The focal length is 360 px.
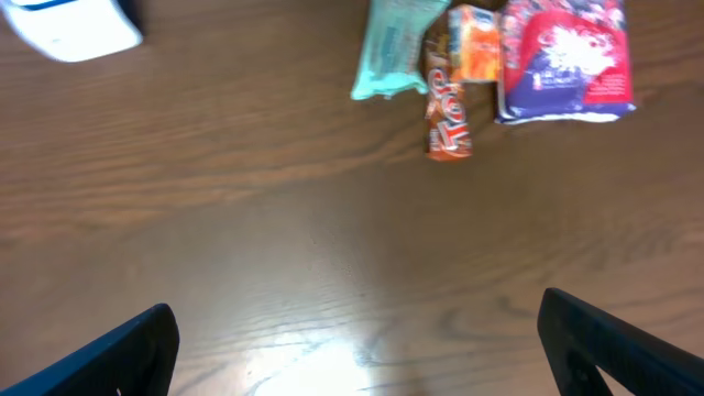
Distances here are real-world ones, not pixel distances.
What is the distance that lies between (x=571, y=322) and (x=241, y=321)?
38.0 cm

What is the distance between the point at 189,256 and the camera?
399mm

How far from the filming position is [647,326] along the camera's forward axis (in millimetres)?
424

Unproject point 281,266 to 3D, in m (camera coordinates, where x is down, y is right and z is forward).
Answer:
(0.079, -0.077, 0.404)

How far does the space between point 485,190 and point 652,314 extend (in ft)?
0.83

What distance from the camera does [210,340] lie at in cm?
39.9

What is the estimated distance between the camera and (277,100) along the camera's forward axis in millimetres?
406

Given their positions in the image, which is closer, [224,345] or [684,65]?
[224,345]

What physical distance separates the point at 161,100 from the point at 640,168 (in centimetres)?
56.8

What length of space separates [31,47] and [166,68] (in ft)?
0.48

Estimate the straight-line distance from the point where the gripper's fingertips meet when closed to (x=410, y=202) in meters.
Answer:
0.33

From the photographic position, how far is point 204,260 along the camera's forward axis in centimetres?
40.0

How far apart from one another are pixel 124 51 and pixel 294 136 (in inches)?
8.36

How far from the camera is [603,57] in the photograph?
364mm

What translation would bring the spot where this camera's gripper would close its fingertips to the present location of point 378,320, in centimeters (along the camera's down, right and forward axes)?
(10.8, 3.5, 31.4)

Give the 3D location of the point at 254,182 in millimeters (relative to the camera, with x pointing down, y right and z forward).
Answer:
(-16, -106, 404)

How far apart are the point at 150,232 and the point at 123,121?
128mm

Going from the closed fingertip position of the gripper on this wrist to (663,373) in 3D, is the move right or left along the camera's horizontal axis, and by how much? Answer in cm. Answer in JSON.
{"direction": "right", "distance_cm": 5.2}

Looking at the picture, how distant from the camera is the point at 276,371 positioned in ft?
1.32

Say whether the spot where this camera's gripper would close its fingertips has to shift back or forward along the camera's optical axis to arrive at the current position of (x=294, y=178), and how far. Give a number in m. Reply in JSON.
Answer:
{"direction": "forward", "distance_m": 0.311}

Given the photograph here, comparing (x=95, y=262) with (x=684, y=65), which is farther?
(x=684, y=65)

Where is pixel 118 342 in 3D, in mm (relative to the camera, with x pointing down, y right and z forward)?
(30, -47, 72)

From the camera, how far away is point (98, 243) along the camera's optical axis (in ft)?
1.29

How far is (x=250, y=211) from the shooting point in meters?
0.40
